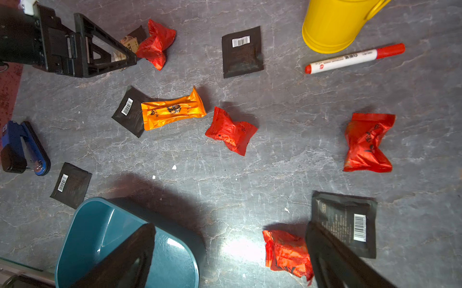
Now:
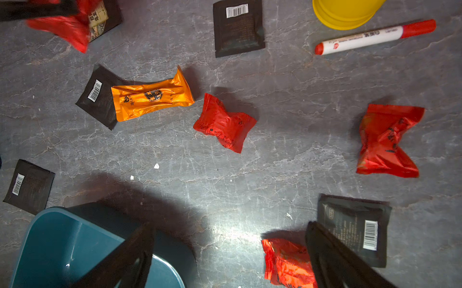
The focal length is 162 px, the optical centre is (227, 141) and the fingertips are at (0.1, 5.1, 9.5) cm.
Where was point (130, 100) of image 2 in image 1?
[155, 113]
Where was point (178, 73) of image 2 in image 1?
[193, 91]
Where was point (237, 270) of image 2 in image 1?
[241, 259]
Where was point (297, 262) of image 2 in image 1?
[292, 247]
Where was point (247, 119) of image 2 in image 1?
[249, 127]
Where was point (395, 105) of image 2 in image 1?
[373, 114]
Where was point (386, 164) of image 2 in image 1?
[366, 162]
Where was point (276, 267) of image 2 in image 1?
[274, 253]
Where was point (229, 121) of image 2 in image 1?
[234, 128]
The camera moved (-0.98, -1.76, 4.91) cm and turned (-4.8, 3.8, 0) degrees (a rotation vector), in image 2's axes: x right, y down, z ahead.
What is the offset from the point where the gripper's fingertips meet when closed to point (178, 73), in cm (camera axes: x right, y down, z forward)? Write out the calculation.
In image 1: (193, 91)
Lens distortion: small
With the camera's turn undone = (193, 91) rotated by (4.8, -3.8, 0) degrees = (180, 75)
Parallax in x = 180 - 178 = 2 px, too small to triangulate
Depth by eye ≈ 24.6 cm
Right of the camera ≈ -7.5 cm
Down from the camera ≈ -9.6 cm
Offset = (right, down, depth) - fingertips = (-7.5, -9.6, 24.6) - (0.1, 5.1, 9.5) = (-7.6, -14.7, 15.1) cm
Between the fingers? no
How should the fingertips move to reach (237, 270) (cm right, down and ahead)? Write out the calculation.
In image 1: (241, 259)
Lens distortion: small
With the camera's turn undone = (241, 259) rotated by (4.8, -3.8, 0) degrees = (230, 239)
Parallax in y = 239 - 270 = -31 px
Pixels from centre = 239 - 141 = 98 px
Depth = (focal length × move down - pixels from centre × move ahead) / parallax = (162 × (-1.76) - 98 × 4.91) / (-31) = (-285.12 - 481.18) / (-31) = -766.3 / (-31) = 24.7 cm
Right of the camera ≈ 1.4 cm
Down from the camera ≈ 18.4 cm
Offset = (right, down, depth) - fingertips = (1.4, 18.4, 24.7) - (0.1, 5.1, 9.5) = (1.3, 13.3, 15.2) cm
Between the fingers? no
